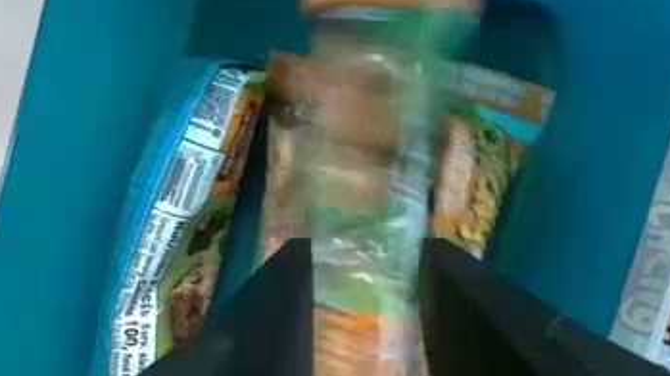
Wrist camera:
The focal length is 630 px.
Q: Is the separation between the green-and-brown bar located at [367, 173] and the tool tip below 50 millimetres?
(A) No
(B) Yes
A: (B) Yes
